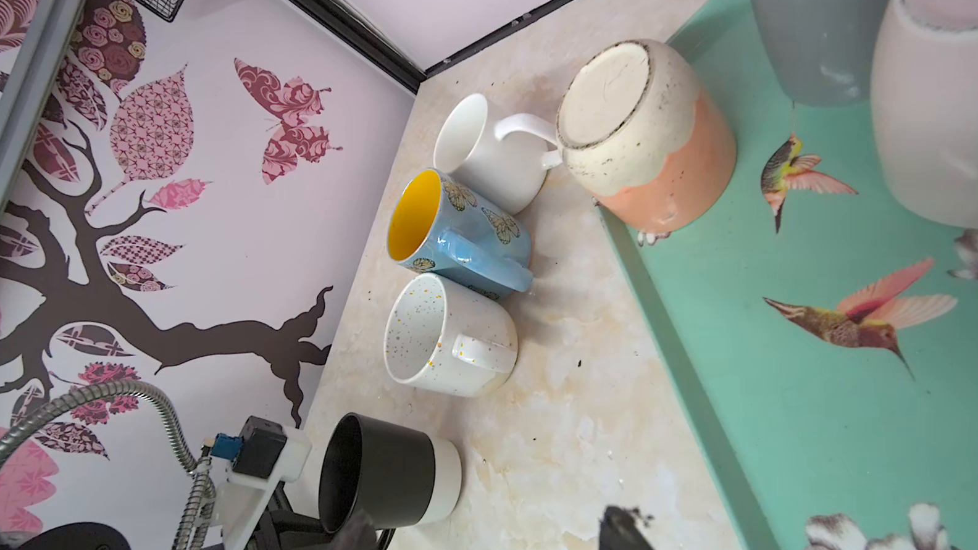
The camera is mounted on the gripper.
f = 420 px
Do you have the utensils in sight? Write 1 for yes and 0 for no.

0

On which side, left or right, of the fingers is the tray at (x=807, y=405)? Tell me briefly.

Right for the tray at (x=807, y=405).

